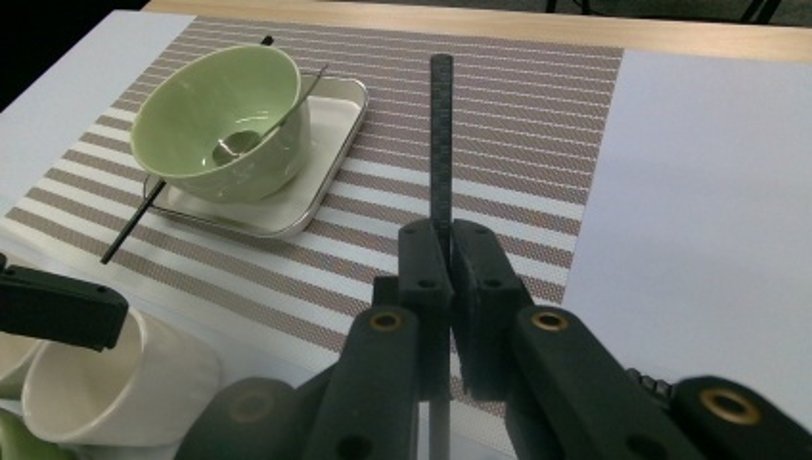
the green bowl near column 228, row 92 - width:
0.117 meters
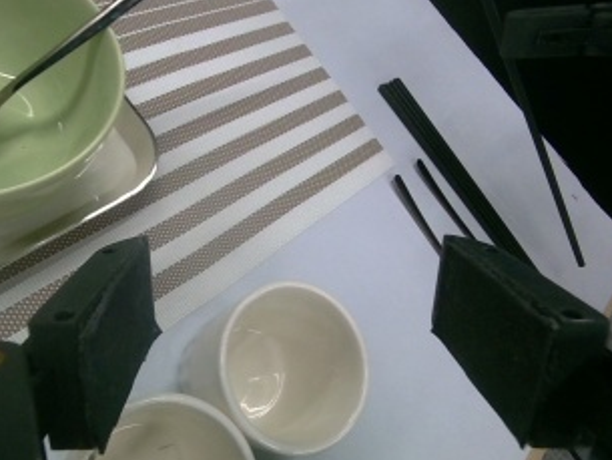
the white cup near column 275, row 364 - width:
0.062 meters
